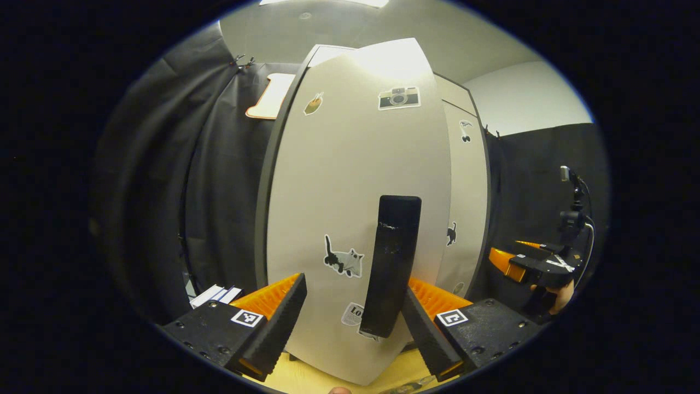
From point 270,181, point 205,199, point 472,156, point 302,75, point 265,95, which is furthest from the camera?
point 265,95

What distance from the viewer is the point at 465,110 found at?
1.149ft

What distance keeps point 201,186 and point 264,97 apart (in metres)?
0.459

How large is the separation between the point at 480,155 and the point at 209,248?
0.922 meters

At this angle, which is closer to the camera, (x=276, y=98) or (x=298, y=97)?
(x=298, y=97)

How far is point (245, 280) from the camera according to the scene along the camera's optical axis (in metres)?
0.534

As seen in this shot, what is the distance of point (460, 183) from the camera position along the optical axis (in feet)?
1.040

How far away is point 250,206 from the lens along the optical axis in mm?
541

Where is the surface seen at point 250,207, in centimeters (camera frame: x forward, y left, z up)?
(54.1, 34.5, -2.9)

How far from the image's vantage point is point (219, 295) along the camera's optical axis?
0.320m

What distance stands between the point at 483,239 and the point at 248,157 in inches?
30.23

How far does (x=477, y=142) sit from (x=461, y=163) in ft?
0.383

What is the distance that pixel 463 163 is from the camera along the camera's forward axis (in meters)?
0.324

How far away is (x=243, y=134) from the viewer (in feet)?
1.719

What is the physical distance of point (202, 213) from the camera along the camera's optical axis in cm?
45.2

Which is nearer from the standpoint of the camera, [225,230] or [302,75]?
[302,75]

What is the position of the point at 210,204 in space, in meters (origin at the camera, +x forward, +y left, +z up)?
(0.484, 0.502, -0.021)

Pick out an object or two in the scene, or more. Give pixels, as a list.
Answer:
- yellow table [306, 377]
